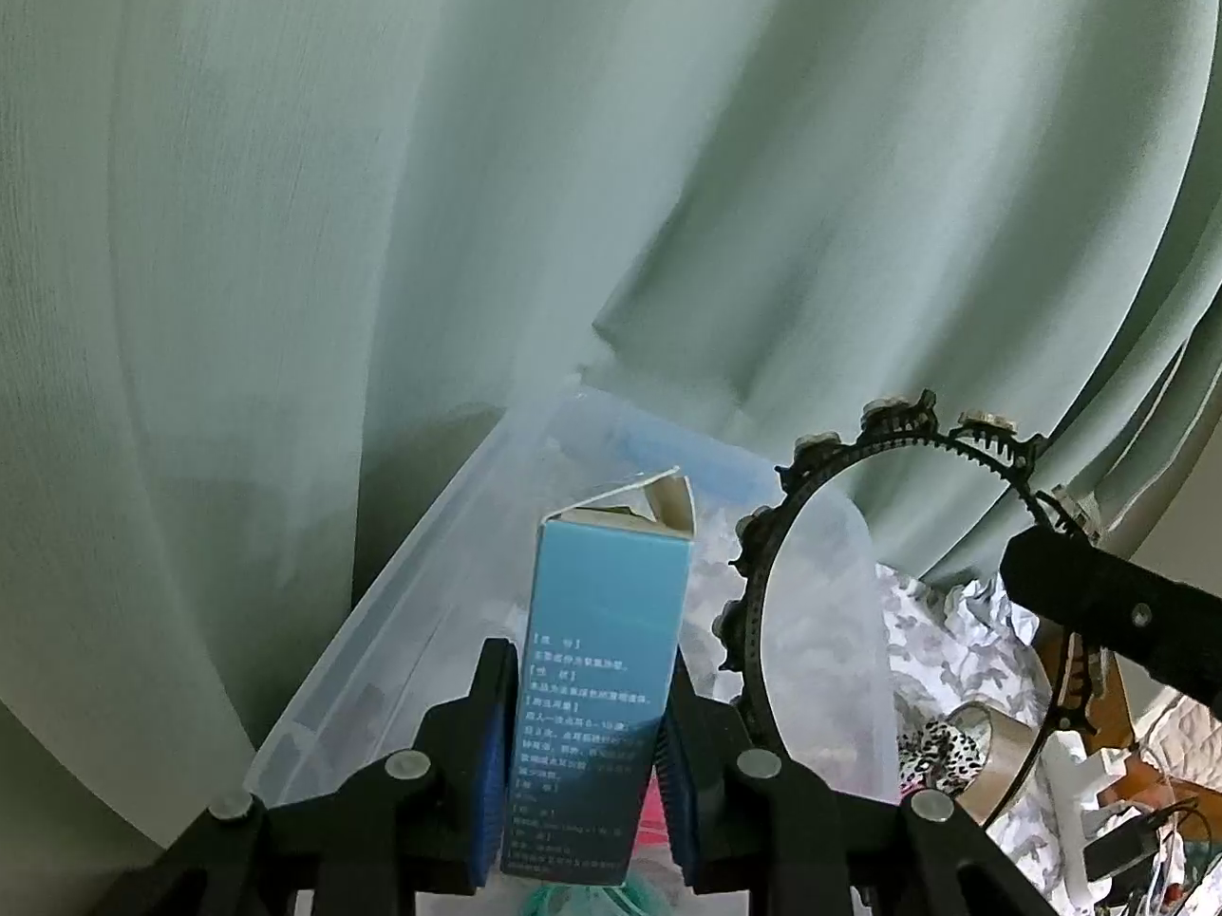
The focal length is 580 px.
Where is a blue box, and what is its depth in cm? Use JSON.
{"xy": [611, 567], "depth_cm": 9.1}
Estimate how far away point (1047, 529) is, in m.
0.10
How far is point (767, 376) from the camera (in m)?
0.44
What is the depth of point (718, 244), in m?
0.40
